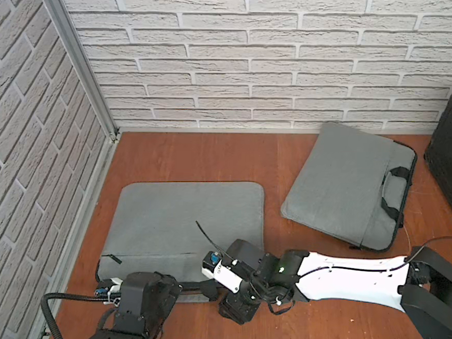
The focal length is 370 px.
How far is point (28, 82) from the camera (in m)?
0.841
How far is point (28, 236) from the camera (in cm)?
85.0
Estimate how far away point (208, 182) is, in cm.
110.7
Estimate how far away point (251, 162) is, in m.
1.151
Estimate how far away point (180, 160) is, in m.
1.161
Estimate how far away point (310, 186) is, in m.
1.058
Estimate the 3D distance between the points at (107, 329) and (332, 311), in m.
0.492
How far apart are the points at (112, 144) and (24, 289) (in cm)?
53.7
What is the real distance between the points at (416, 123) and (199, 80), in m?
0.724
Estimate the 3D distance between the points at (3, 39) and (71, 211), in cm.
47.4
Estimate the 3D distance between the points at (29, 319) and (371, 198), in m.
0.890
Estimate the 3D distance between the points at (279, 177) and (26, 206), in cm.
64.4
